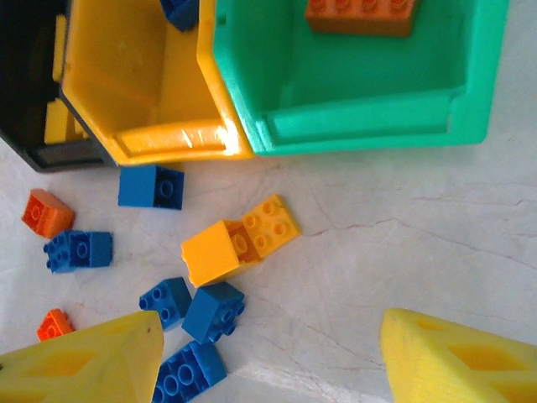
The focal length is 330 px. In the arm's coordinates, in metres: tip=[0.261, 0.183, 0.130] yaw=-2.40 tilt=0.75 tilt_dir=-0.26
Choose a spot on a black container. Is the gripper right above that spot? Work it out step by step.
Black container: at (28, 87)
Where the gripper would land: (357, 286)
Offset right in the image ≈ -0.276 m
Offset up in the image ≈ 0.171 m
Image right, in the arm's axes = (cos(yaw), sin(yaw)) = (cos(-2.40), sin(-2.40)) = (-0.737, -0.675)
Image up, in the arm's axes = (-sin(yaw), cos(yaw)) = (0.675, -0.737)
Move = offset right × image right + offset up × image up = -0.276 × (-0.737, -0.675) + 0.171 × (0.675, -0.737) = (0.319, 0.060) m
Goal = tip + move = (0.261, 0.183) + (0.319, 0.060) = (0.580, 0.243) m
Distance to move = √(0.319² + 0.060²) = 0.325 m
Lined up (within 0.02 m)? 0.325 ≥ 0.02, so no
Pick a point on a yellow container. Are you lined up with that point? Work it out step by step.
Yellow container: at (135, 86)
Where the gripper would land: (357, 286)
Offset right in the image ≈ -0.154 m
Offset up in the image ≈ 0.150 m
Image right, in the arm's axes = (cos(yaw), sin(yaw)) = (cos(-2.40), sin(-2.40)) = (-0.737, -0.675)
Image up, in the arm's axes = (-sin(yaw), cos(yaw)) = (0.675, -0.737)
Move = offset right × image right + offset up × image up = -0.154 × (-0.737, -0.675) + 0.150 × (0.675, -0.737) = (0.215, -0.007) m
Goal = tip + move = (0.261, 0.183) + (0.215, -0.007) = (0.476, 0.176) m
Distance to move = √(0.215² + (-0.007)²) = 0.215 m
Lined up (within 0.02 m)? 0.215 ≥ 0.02, so no
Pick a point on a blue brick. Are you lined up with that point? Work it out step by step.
Blue brick: at (216, 304)
Where the gripper would land: (357, 286)
Offset right in the image ≈ -0.081 m
Offset up in the image ≈ -0.011 m
Image right, in the arm's axes = (cos(yaw), sin(yaw)) = (cos(-2.40), sin(-2.40)) = (-0.737, -0.675)
Image up, in the arm's axes = (-sin(yaw), cos(yaw)) = (0.675, -0.737)
Move = offset right × image right + offset up × image up = -0.081 × (-0.737, -0.675) + (-0.011) × (0.675, -0.737) = (0.052, 0.063) m
Goal = tip + move = (0.261, 0.183) + (0.052, 0.063) = (0.313, 0.246) m
Distance to move = √(0.052² + 0.063²) = 0.082 m
Lined up (within 0.02 m)? 0.082 ≥ 0.02, so no
